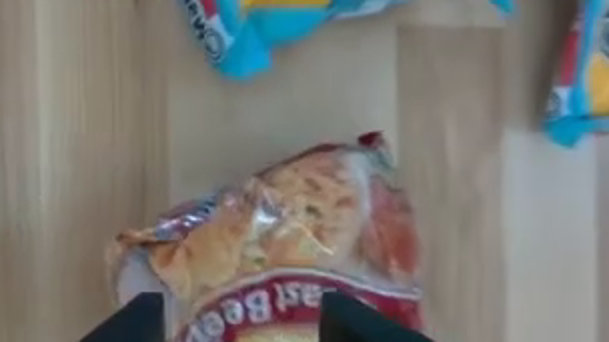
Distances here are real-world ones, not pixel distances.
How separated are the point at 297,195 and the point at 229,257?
0.096 feet

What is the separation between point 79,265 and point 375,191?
0.100 metres

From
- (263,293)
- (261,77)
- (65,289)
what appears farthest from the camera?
(261,77)

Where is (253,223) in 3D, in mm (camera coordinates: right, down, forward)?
(-15, 15, 191)

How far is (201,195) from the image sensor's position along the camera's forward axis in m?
0.227

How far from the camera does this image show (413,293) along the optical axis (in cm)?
21.6

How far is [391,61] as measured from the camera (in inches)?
10.14

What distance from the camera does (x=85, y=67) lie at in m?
0.212

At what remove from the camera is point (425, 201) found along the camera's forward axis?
0.857 ft

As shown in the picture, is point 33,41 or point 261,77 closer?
point 33,41

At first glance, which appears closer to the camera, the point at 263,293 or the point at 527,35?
the point at 263,293

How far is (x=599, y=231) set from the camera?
0.293 m

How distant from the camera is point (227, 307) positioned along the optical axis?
0.597ft

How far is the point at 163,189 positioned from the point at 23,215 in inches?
1.90

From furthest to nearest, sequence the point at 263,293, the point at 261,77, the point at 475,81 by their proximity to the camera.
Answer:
1. the point at 475,81
2. the point at 261,77
3. the point at 263,293

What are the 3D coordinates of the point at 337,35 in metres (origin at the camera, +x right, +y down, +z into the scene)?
(0.011, -0.050, 0.249)

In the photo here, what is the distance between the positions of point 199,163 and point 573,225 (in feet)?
0.522

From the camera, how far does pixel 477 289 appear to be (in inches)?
10.59

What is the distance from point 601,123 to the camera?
0.893 ft

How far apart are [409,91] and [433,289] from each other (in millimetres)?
77

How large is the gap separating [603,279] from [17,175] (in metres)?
0.239

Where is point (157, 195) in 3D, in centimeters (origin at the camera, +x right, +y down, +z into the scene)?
(-5.1, 0.8, 22.0)
